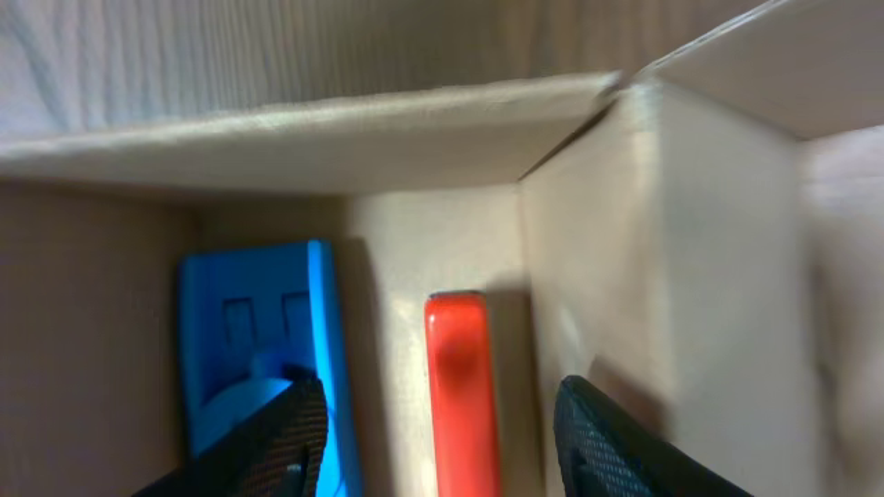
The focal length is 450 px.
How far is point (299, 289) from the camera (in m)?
0.16
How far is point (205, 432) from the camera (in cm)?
15.3
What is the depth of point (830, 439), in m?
0.18
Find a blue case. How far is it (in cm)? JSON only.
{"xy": [258, 312], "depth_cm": 16.2}
